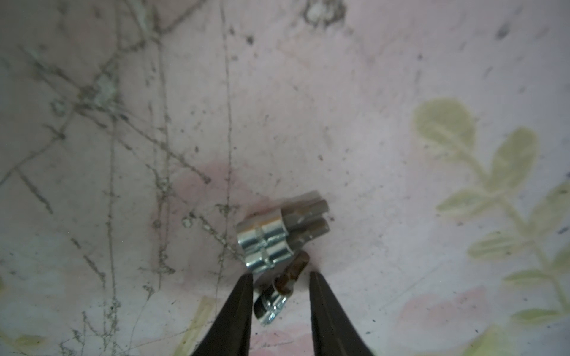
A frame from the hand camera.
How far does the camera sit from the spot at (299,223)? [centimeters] Estimated at 7.3 centimeters.
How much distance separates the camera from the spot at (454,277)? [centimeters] 9.6 centimeters from the camera.
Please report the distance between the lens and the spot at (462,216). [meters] Roughly 0.079 meters.
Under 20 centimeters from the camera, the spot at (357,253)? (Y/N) Y
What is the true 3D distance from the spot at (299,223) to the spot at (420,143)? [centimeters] Close to 4.7 centimeters.
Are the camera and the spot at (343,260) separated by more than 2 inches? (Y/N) Y
